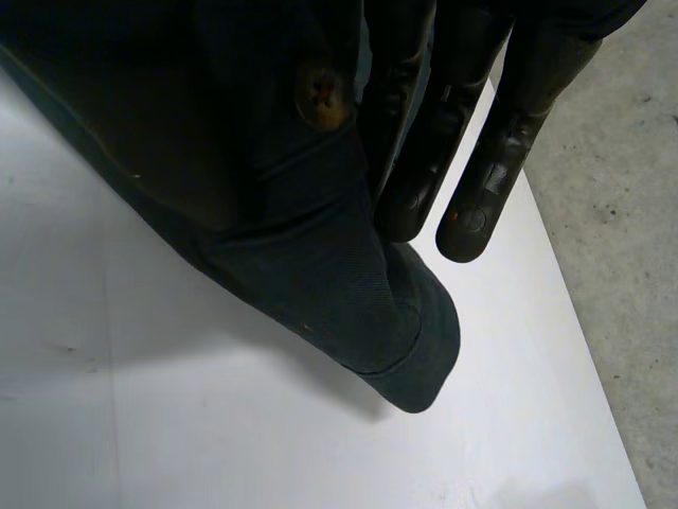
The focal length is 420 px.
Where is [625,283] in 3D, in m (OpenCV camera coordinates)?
(0.343, 0.038, 0.488)

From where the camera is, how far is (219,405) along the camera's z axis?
13.3 cm

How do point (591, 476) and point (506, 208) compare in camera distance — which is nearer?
point (591, 476)

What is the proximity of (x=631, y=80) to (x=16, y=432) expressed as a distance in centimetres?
63.7

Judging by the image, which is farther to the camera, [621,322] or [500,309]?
[621,322]

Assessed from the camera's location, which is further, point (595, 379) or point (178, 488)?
point (595, 379)

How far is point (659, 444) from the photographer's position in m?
0.460

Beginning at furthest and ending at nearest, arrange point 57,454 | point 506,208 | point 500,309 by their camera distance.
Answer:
point 506,208
point 500,309
point 57,454

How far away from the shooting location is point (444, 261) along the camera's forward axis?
0.930 ft

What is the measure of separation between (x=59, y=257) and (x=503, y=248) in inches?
14.09

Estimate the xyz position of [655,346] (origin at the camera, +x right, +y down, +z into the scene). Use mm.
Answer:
(361, 107, 467)

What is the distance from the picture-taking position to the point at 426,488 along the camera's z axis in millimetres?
191

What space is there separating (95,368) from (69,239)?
3.7 centimetres

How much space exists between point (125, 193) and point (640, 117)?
573 mm

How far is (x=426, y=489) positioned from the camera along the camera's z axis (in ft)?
0.627

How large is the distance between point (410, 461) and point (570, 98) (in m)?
0.533

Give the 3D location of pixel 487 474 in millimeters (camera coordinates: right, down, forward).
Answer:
(86, 126, 233)

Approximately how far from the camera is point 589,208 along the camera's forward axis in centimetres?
51.8

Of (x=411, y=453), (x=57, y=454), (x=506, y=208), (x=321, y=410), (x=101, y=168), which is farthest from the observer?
(x=506, y=208)

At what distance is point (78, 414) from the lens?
105 mm

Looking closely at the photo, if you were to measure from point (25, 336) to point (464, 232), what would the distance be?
4.65 inches

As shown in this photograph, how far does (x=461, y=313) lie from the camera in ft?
0.905

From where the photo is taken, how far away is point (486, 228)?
11.9 centimetres
